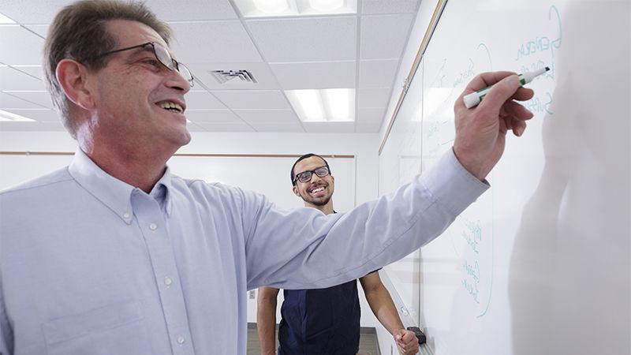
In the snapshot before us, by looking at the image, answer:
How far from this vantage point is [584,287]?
415 millimetres

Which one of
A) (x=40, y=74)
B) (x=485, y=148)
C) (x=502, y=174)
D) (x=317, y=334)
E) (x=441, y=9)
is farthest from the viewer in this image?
(x=40, y=74)

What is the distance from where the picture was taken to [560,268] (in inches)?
18.4

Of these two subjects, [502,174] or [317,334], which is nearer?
[502,174]

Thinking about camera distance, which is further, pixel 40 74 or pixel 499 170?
pixel 40 74

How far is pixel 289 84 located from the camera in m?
2.85

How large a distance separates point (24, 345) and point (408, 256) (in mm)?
1533

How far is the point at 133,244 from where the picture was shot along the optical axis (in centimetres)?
68

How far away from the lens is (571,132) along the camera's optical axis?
1.47 ft

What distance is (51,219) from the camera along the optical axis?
642mm

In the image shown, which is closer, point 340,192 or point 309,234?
point 309,234

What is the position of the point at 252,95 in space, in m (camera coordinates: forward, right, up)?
(3.15, -0.55, 0.72)

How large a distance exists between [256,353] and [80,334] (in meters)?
3.39

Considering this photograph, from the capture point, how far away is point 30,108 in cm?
373

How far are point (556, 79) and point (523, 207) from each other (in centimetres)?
20

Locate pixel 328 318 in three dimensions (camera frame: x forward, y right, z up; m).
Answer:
(1.67, 0.06, -0.65)

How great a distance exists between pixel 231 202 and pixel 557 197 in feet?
2.28

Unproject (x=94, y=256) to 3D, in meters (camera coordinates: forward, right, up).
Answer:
(0.65, -0.40, -0.14)

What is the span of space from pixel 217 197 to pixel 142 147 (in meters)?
0.22

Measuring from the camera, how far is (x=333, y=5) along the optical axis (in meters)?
1.76

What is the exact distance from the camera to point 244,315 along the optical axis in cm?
88

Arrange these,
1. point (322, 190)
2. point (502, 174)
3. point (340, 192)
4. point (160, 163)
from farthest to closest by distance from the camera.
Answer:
point (340, 192)
point (322, 190)
point (160, 163)
point (502, 174)

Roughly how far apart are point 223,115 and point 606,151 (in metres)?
3.79
